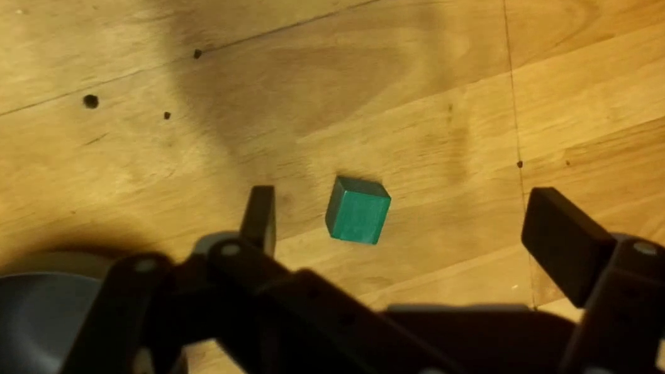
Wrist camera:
the spot at pixel (418, 236) distance from viewpoint (centimetres) ... 38.6
distance from camera to the green block near (360, 213) (centimetres) ... 33.3
dist the spot at pixel (418, 236) to the green block near (360, 213) (centimetres) ... 7.7
